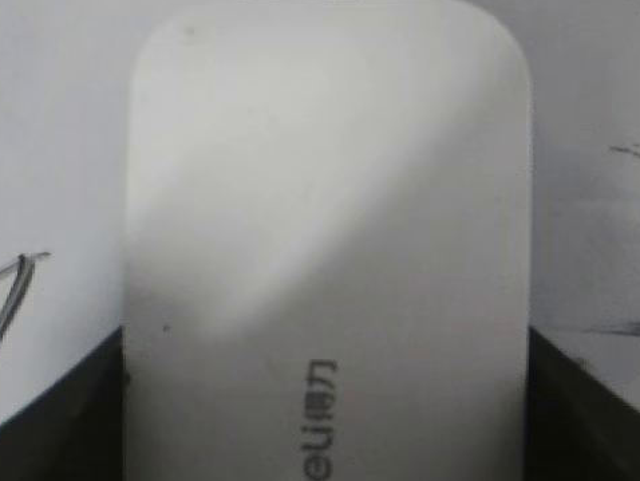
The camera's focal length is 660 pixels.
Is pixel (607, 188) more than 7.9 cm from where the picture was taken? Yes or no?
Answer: yes
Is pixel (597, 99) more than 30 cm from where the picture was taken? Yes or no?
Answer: no
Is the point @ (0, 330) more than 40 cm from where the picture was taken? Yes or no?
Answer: no
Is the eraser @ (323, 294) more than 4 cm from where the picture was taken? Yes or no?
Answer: yes
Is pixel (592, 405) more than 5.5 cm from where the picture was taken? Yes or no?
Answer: yes
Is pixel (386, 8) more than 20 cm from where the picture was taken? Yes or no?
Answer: no
